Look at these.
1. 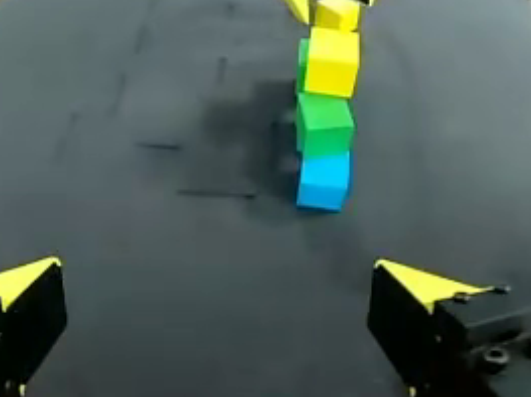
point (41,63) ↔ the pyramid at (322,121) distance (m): 0.28
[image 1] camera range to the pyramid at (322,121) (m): 0.25
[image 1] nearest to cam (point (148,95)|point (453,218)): point (453,218)
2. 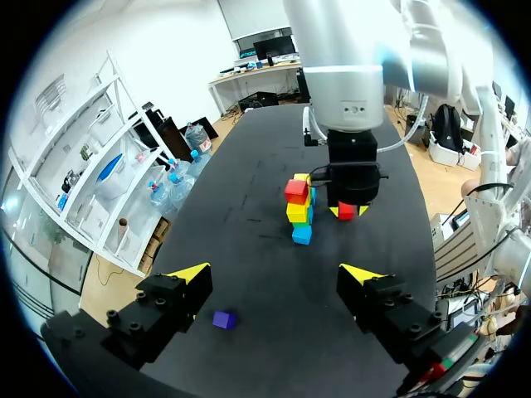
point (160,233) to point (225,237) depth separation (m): 1.05
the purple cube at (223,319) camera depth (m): 0.25
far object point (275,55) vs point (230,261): point (275,55)
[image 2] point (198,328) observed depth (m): 0.27
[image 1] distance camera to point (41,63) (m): 0.35
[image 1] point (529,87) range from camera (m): 0.36
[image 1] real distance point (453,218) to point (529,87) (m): 0.19
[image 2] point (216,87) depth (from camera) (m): 2.50
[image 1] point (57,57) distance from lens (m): 0.36
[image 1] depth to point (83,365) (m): 0.22
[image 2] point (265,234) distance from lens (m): 0.37
